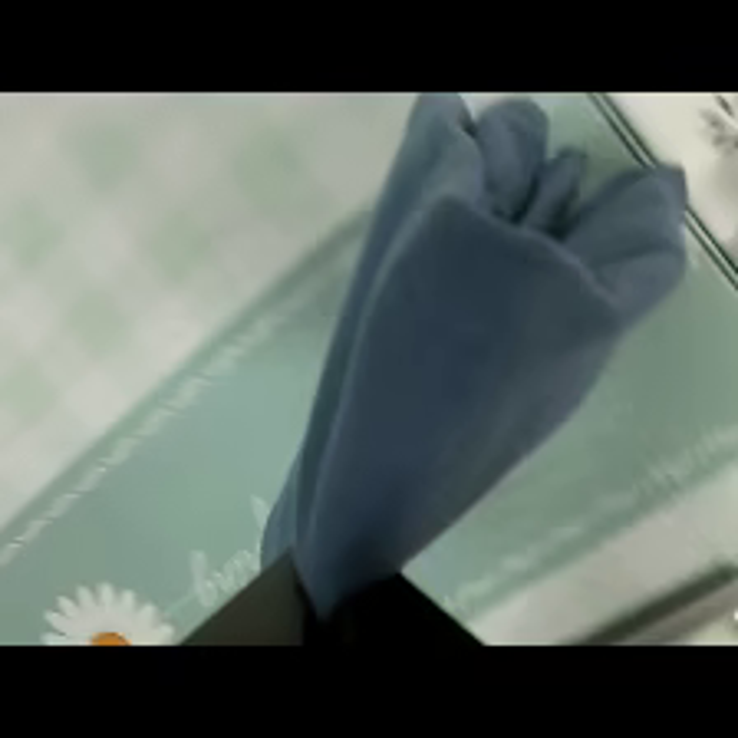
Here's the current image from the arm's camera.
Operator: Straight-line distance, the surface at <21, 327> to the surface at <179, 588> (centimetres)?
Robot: The distance of the surface at <21, 327> from the surface at <179, 588> is about 23.3 cm.
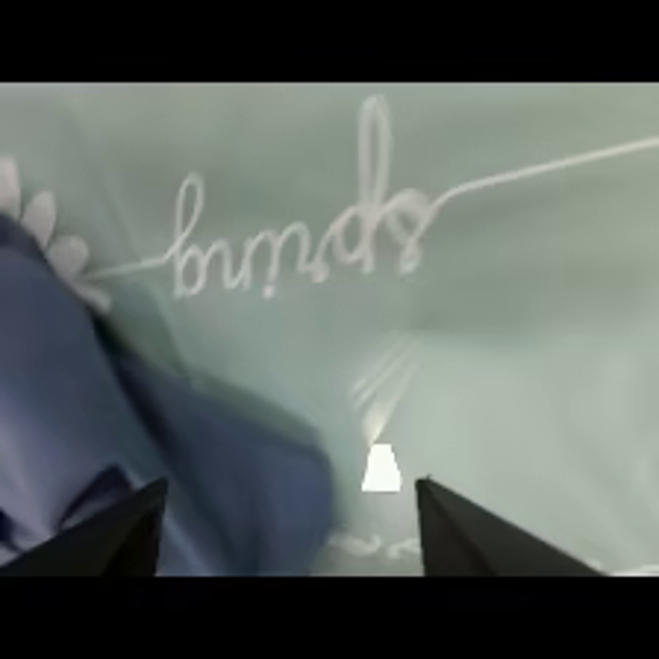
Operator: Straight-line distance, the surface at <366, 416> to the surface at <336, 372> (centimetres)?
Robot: The distance of the surface at <366, 416> from the surface at <336, 372> is about 1.8 cm.
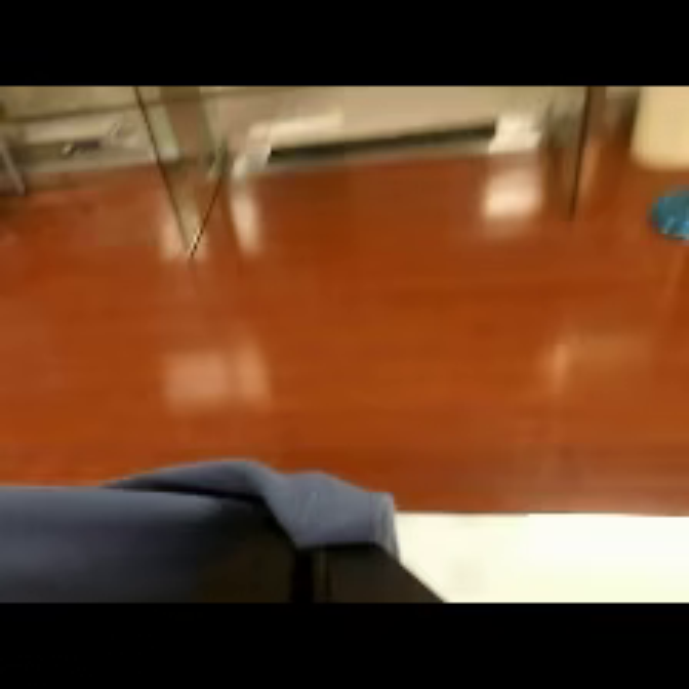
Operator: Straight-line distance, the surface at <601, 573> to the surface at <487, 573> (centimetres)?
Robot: The distance of the surface at <601, 573> from the surface at <487, 573> is about 11.8 cm.
